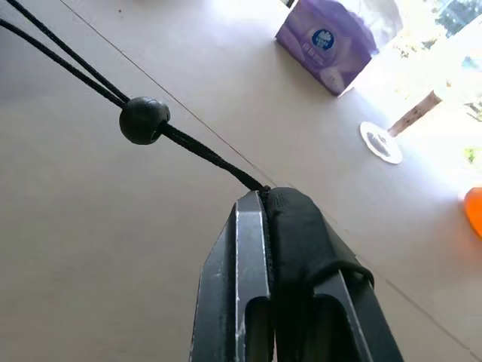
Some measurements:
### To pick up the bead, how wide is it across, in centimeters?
around 1.4 centimeters

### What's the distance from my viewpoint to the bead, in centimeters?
around 10.1 centimeters

